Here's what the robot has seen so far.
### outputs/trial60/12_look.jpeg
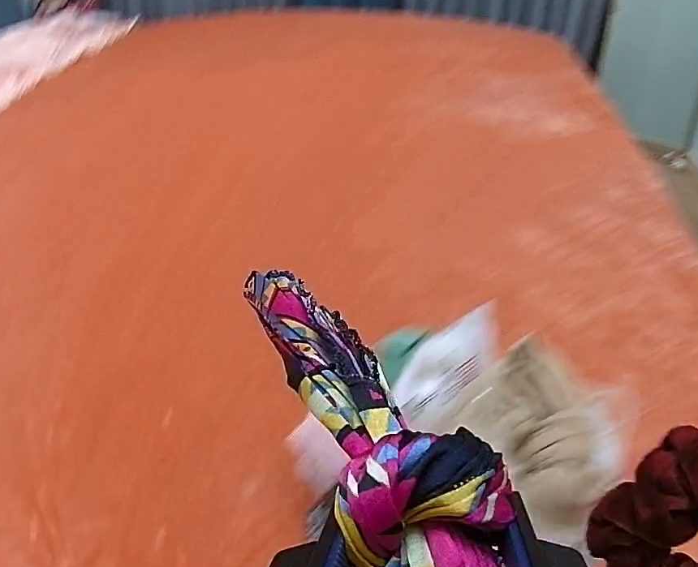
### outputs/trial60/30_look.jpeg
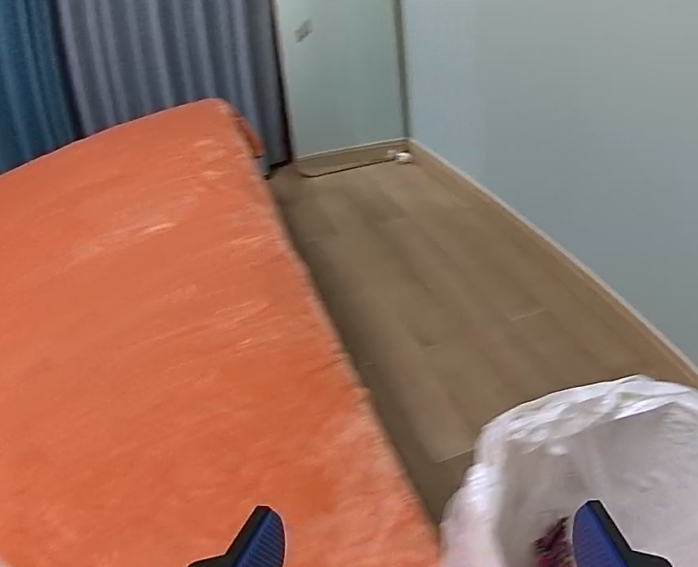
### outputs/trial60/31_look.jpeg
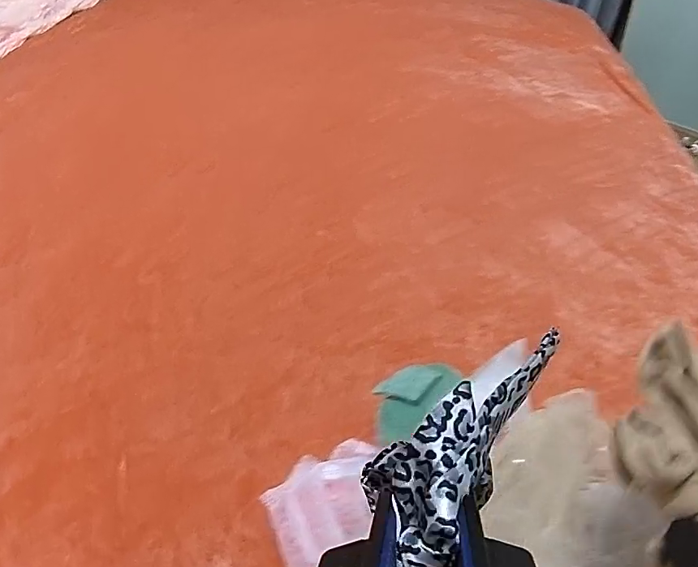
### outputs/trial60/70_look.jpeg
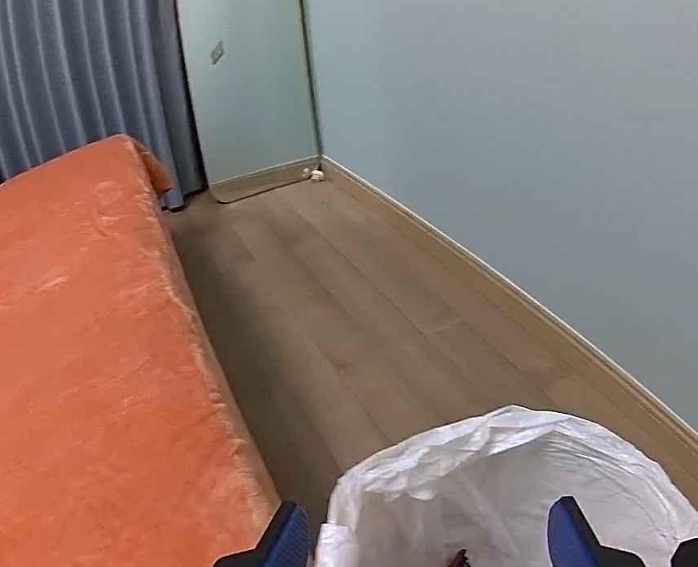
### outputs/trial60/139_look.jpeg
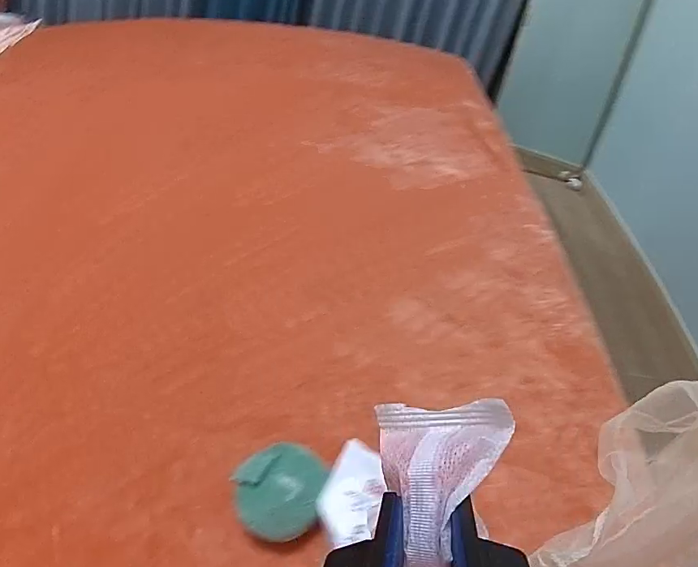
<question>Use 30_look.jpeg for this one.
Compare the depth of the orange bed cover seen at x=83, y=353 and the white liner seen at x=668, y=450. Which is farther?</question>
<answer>The orange bed cover.</answer>
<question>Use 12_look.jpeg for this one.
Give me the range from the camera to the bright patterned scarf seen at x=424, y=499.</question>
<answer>94 millimetres.</answer>
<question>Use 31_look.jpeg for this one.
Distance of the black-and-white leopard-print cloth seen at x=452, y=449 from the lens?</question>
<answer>110 millimetres.</answer>
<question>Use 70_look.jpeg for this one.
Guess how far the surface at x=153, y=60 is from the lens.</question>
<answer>1674 millimetres.</answer>
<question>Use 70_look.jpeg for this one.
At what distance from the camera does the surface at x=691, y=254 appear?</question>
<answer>746 millimetres.</answer>
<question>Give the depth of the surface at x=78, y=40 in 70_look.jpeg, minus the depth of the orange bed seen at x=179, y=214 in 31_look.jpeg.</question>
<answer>1080 millimetres.</answer>
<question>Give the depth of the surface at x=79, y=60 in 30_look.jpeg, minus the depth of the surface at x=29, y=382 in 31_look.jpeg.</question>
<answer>1250 millimetres.</answer>
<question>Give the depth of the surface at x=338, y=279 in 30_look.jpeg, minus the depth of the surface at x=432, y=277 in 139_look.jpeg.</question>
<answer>859 millimetres.</answer>
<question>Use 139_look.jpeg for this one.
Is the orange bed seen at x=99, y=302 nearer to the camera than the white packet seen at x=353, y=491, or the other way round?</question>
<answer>The white packet.</answer>
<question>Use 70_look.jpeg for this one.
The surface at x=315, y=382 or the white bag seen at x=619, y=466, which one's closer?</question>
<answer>The white bag seen at x=619, y=466.</answer>
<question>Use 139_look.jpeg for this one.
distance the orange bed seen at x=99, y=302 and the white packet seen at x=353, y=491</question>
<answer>311 millimetres.</answer>
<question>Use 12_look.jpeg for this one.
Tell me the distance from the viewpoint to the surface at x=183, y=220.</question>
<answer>522 millimetres.</answer>
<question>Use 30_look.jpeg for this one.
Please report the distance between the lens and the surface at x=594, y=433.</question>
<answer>339 millimetres.</answer>
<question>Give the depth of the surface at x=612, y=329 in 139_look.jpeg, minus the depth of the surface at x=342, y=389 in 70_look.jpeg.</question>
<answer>240 millimetres.</answer>
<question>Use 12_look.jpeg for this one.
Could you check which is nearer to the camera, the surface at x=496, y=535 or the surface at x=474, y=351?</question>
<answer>The surface at x=496, y=535.</answer>
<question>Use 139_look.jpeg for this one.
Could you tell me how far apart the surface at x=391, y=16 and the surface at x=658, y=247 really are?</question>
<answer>1310 millimetres.</answer>
